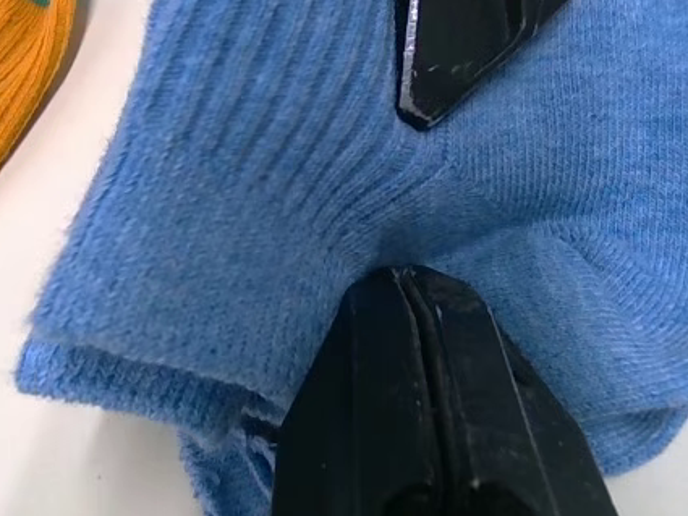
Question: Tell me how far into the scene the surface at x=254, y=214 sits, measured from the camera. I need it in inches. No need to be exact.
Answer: 3 inches.

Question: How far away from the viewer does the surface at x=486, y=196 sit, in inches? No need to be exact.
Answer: 4 inches.

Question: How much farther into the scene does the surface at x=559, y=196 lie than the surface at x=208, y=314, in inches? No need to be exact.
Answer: 1 inch.

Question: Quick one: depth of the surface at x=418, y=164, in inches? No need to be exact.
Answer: 3 inches.

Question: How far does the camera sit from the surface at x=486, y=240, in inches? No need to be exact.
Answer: 4 inches.

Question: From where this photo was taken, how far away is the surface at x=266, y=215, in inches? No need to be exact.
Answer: 3 inches.

